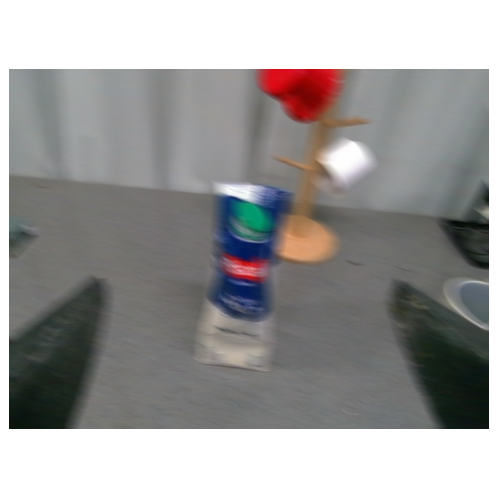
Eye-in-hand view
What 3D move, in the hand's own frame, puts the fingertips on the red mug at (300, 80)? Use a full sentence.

Relative to the gripper's fingertips, the red mug at (300, 80) is positioned 3.5 inches right, 0.7 inches up and 13.7 inches forward.

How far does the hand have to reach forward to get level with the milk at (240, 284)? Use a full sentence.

Along the tool axis, the milk at (240, 284) sits beyond the tool tip by 6.0 inches.

